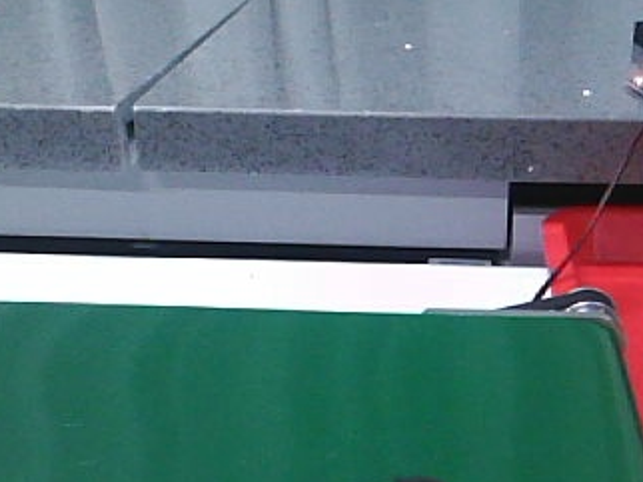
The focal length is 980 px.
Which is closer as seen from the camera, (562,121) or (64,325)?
(64,325)

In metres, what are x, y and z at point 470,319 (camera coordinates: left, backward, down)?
(-0.059, -0.385, 0.031)

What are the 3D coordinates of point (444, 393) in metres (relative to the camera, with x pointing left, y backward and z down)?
(-0.043, -0.339, 0.053)

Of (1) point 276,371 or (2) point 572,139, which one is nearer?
(1) point 276,371

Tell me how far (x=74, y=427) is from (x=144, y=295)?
0.811 ft

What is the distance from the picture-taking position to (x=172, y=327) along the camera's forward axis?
1.281 feet

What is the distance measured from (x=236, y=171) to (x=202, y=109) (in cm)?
4.0

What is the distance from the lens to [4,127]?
0.588m

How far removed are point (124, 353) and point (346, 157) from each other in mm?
231

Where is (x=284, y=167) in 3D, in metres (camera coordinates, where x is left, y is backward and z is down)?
(0.021, -0.574, -0.043)

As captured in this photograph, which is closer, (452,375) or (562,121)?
(452,375)

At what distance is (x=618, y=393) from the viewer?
1.099 ft

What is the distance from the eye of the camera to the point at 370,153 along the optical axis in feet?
1.847

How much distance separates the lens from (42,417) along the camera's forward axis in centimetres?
33.6

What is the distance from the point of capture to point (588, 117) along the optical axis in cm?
53.8

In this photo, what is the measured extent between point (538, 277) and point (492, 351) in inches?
8.61

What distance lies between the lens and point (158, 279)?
0.592 m

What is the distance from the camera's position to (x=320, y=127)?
561mm

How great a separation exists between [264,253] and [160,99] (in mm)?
111

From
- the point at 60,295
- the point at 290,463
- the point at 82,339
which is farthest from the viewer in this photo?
the point at 60,295

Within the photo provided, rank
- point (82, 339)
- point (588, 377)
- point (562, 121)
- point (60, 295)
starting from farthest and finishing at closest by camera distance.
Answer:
1. point (60, 295)
2. point (562, 121)
3. point (82, 339)
4. point (588, 377)

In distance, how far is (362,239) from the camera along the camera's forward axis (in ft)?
1.985

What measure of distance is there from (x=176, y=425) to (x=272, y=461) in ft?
0.129
